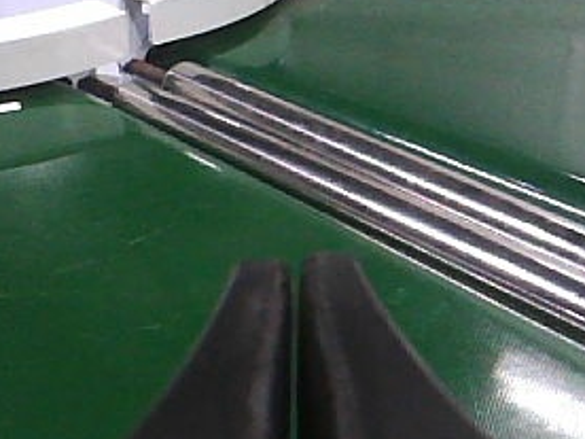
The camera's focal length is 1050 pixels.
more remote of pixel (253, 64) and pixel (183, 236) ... Pixel (253, 64).
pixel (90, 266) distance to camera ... 48 cm.
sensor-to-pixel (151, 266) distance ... 48 cm.
